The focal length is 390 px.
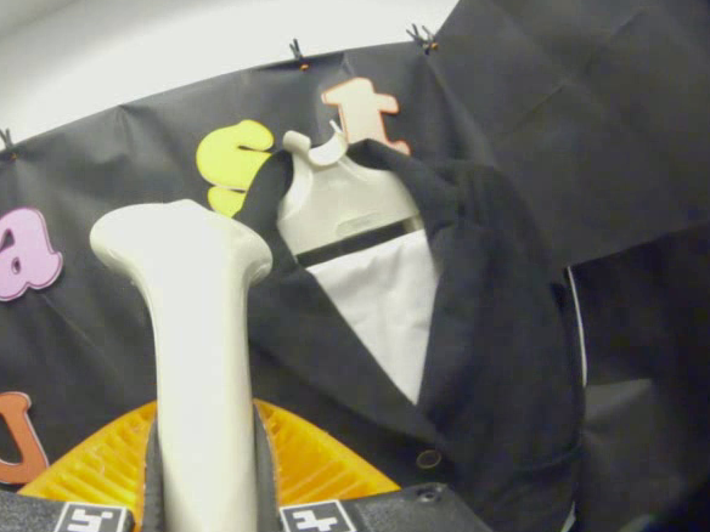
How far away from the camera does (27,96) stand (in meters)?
0.81

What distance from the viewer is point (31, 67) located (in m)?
0.83

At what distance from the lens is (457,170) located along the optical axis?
1.306 ft

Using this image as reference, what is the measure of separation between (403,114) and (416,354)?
80.9cm

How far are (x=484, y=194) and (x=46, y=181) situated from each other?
845mm

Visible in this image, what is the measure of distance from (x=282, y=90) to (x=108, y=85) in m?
0.55

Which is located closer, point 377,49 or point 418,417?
point 418,417

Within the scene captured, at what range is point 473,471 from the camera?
0.30m

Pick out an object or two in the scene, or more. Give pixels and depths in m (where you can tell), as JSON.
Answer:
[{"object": "pale hanger", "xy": [336, 203]}, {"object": "garment steamer", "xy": [202, 409], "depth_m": 0.103}, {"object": "dark jacket", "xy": [494, 337], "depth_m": 0.336}]

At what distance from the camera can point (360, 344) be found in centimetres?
30.5

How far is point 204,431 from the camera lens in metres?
0.10

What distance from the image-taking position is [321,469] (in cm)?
9.9

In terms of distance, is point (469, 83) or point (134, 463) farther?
point (469, 83)

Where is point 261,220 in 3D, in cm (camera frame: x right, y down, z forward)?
(-8.0, -4.5, 33.2)

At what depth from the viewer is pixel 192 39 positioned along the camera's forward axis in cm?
88.1

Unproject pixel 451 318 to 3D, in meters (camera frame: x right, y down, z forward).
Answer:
(0.087, 0.052, 0.332)

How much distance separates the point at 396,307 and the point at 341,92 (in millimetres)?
772
